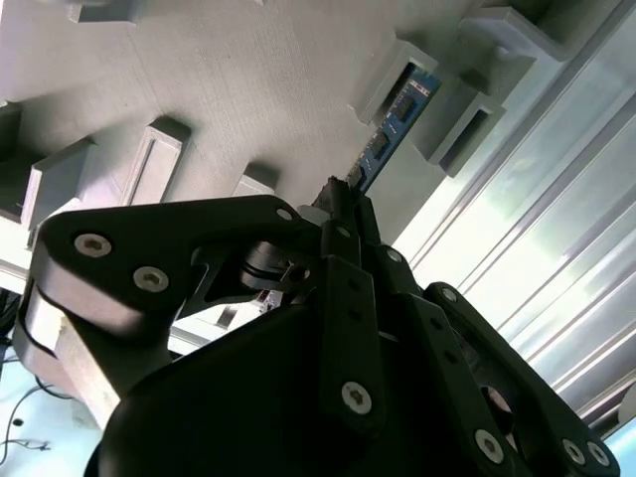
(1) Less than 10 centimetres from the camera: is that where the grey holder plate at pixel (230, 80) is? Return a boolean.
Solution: false
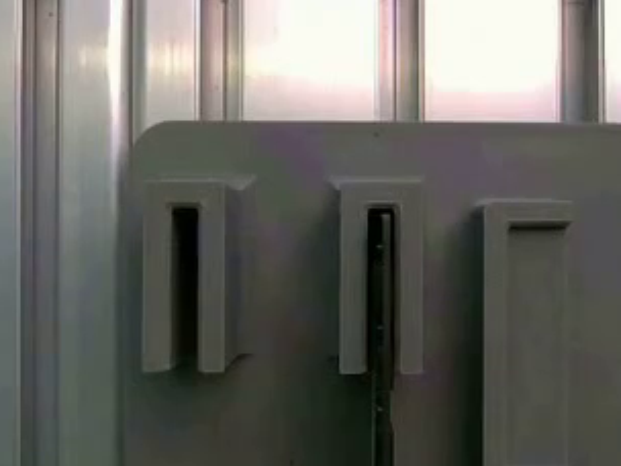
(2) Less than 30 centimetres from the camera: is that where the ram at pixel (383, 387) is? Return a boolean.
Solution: true
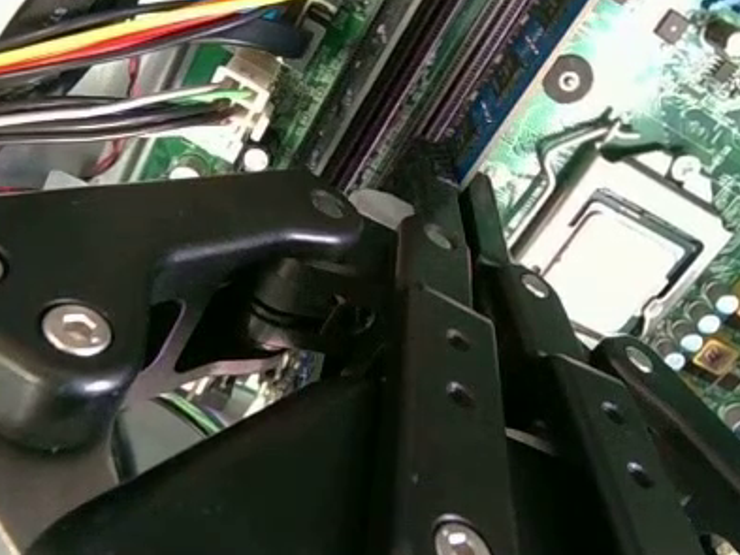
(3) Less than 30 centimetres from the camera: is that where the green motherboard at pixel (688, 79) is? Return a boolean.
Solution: true
